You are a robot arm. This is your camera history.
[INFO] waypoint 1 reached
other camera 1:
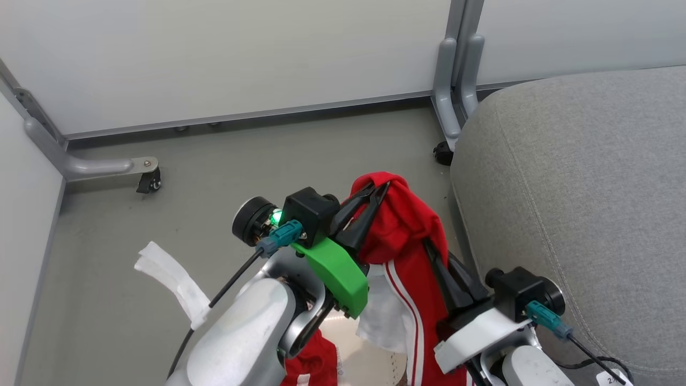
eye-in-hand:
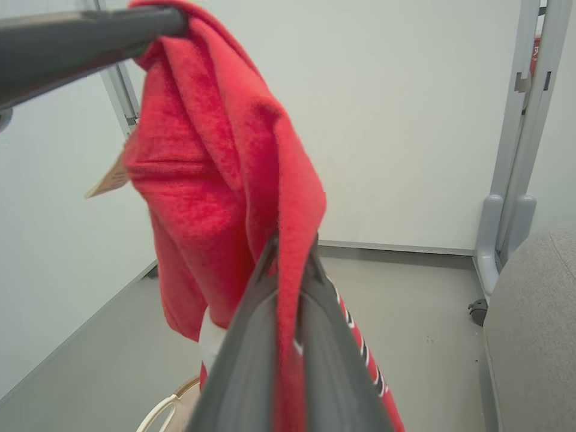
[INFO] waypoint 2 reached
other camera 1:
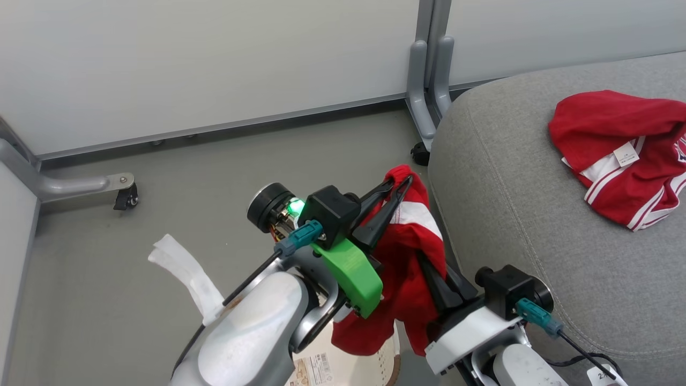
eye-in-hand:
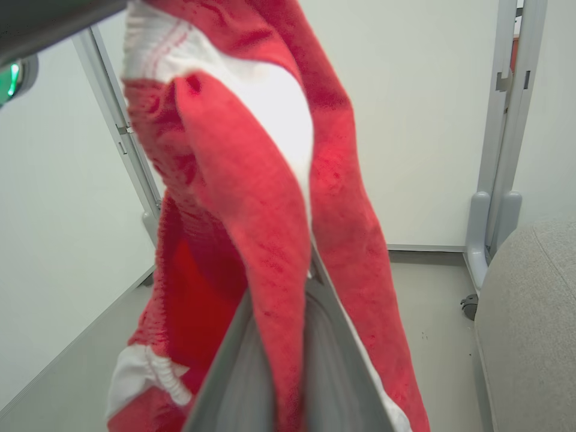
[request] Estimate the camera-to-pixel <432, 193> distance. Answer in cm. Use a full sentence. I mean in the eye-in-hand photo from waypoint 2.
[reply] The depth of pixel <432, 193> is 75.5 cm.
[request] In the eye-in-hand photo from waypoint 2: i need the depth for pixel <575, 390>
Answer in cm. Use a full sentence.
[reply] The range from the camera to pixel <575, 390> is 24.9 cm.
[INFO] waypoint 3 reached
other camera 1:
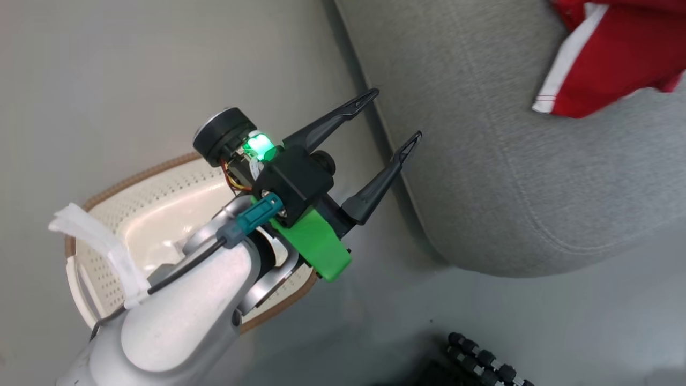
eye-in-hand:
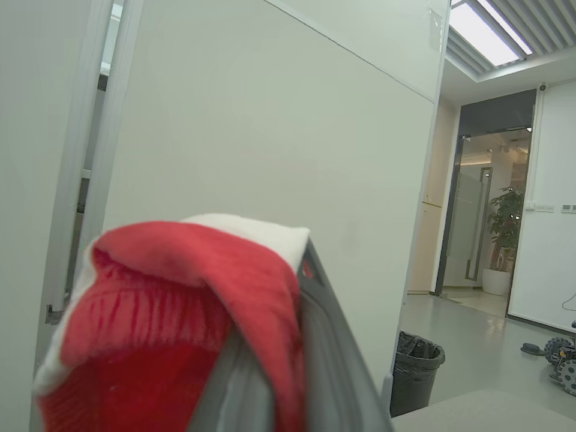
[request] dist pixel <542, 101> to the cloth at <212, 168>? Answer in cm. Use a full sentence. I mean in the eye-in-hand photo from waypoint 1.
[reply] The cloth at <212, 168> lies at a distance from pixel <542, 101> of about 75.9 cm.
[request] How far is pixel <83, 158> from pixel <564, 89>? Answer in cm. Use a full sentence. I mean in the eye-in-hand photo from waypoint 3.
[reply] The Euclidean distance from pixel <83, 158> to pixel <564, 89> measures 453.7 cm.
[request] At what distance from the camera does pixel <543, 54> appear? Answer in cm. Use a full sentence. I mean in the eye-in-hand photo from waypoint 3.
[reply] Pixel <543, 54> lies at roughly 316.9 cm from the camera.
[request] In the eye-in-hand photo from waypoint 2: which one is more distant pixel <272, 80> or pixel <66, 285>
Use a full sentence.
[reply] Depth comparison of pixel <272, 80> and pixel <66, 285>: the farther is pixel <66, 285>.
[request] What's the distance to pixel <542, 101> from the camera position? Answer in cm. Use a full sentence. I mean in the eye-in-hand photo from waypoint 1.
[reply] The distance between the lens and pixel <542, 101> is 59.2 cm.
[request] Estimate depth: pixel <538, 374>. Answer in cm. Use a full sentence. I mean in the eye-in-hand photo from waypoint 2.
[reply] In camera coordinates, pixel <538, 374> has a depth of 29.5 cm.
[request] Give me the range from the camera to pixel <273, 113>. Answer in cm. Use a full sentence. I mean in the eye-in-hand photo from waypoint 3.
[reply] Along the camera's viewing axis, pixel <273, 113> is 75.4 cm out.
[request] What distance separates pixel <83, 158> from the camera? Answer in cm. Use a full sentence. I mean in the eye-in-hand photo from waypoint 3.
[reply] Looking through the camera, pixel <83, 158> is about 54.4 cm away.
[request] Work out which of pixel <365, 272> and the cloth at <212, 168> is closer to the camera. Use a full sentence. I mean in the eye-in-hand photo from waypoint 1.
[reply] Depth-wise, of pixel <365, 272> and the cloth at <212, 168>, the nearer is the cloth at <212, 168>.
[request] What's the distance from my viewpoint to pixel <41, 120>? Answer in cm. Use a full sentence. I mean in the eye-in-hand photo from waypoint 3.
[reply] Pixel <41, 120> sits 50.2 cm from the camera.
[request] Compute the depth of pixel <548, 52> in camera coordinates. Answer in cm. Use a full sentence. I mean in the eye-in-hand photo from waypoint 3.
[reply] The distance from the camera to pixel <548, 52> is 312.8 cm.
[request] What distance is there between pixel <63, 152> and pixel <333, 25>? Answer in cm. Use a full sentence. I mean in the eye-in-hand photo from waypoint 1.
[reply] The vector from pixel <63, 152> to pixel <333, 25> has a length of 67.3 cm.
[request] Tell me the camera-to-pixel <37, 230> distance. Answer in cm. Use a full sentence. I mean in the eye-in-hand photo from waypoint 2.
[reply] The camera sees pixel <37, 230> at a depth of 61.7 cm.
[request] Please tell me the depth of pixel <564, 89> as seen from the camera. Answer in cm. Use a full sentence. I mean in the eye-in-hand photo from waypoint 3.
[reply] Pixel <564, 89> is at a depth of 320.2 cm.
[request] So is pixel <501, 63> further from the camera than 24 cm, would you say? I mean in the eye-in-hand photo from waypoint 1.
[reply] Yes.
